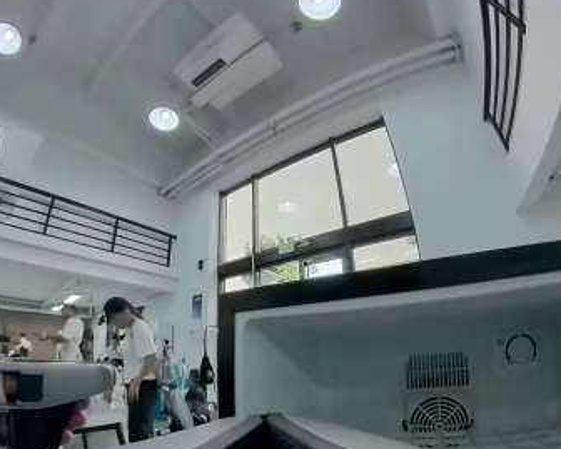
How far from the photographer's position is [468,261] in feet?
0.497

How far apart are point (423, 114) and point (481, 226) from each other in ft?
5.418

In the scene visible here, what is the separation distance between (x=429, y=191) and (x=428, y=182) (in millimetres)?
111

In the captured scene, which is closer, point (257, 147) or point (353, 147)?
point (353, 147)

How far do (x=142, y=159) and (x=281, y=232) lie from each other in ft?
10.568

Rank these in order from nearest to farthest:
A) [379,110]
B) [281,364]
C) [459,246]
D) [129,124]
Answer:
[281,364]
[459,246]
[379,110]
[129,124]

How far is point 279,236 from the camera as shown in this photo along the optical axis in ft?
13.615

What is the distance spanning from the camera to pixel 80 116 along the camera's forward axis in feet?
12.645

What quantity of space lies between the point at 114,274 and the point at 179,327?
1.550 meters

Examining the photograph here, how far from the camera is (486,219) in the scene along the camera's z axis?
2.320 meters

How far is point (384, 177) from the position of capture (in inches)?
136.88

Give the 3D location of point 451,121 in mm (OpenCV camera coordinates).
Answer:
(2076, -1374, 2884)

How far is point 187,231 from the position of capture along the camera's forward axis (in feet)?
16.467

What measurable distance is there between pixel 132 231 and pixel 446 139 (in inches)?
202.79

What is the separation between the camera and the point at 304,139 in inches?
169.11

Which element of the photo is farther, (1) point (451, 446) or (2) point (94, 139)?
(2) point (94, 139)

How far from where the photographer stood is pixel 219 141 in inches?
184.89

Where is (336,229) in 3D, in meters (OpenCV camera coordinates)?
(0.791, 0.057, 3.613)

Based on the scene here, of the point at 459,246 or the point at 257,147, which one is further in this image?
the point at 257,147

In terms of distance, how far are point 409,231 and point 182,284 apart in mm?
3930

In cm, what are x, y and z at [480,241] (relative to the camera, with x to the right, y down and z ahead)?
(205.0, 5.9, 229.1)

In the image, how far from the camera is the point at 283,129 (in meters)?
4.176

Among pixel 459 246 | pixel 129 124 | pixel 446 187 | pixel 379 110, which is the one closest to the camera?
pixel 459 246
